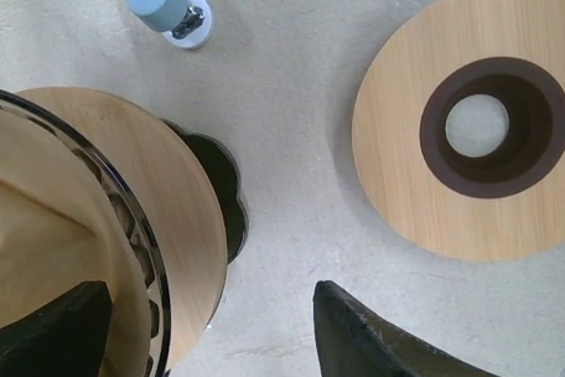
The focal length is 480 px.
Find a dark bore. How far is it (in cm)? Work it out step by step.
Location: (532, 97)
Edge pixels: (495, 57), (495, 197)
Size in pixels = 197 - 57 = 140 px
Physical size ≈ 6.0 cm
Distance = focal length * physical size / size in pixels = 480 * 6.0 / 140 = 20.6 cm
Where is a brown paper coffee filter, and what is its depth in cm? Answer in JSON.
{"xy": [9, 222], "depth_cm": 14.4}
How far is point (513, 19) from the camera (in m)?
0.197
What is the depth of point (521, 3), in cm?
19.5
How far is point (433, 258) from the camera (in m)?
0.252
